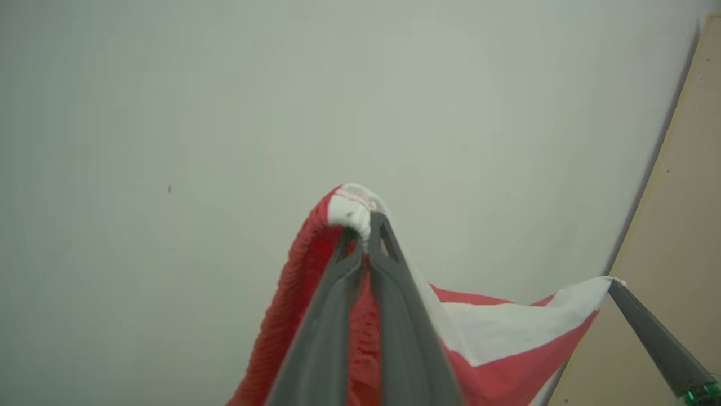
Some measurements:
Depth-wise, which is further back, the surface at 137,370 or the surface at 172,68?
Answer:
The surface at 137,370
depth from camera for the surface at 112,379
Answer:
Approx. 36.9 cm
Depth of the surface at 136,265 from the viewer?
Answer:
Approx. 35.8 cm
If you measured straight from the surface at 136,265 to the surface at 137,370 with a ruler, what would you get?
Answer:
Approx. 16.5 cm
